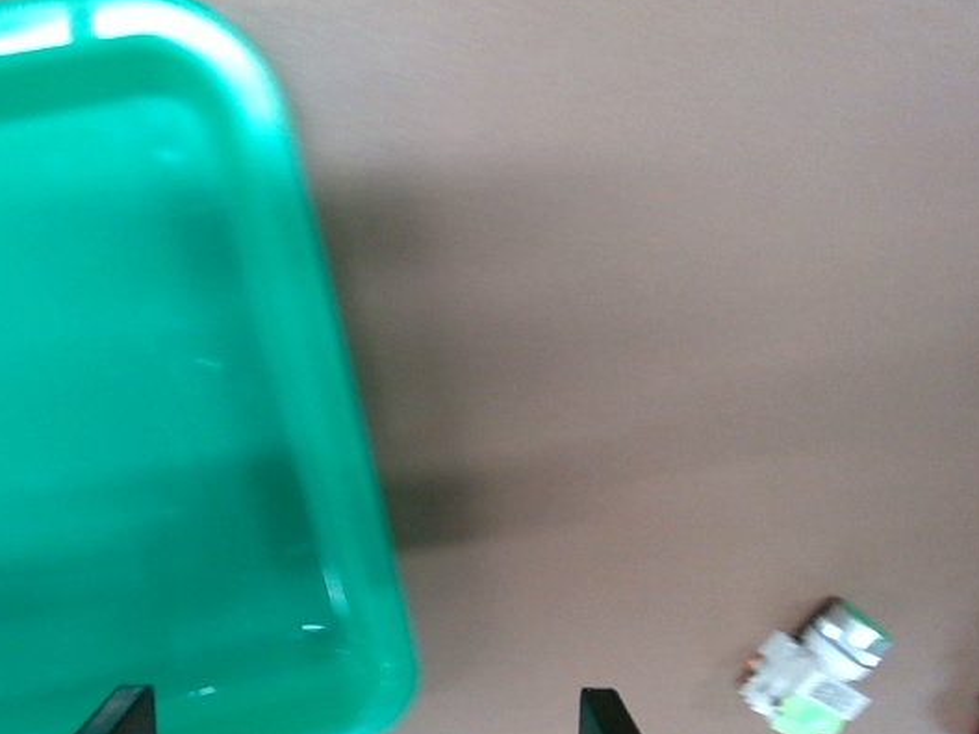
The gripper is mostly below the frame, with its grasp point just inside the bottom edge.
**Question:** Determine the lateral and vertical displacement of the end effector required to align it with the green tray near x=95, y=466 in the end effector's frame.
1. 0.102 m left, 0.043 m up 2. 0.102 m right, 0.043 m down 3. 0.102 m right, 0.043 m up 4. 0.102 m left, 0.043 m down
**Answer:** 1.

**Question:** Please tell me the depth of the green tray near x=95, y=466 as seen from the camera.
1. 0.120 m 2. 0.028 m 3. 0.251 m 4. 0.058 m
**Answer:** 3.

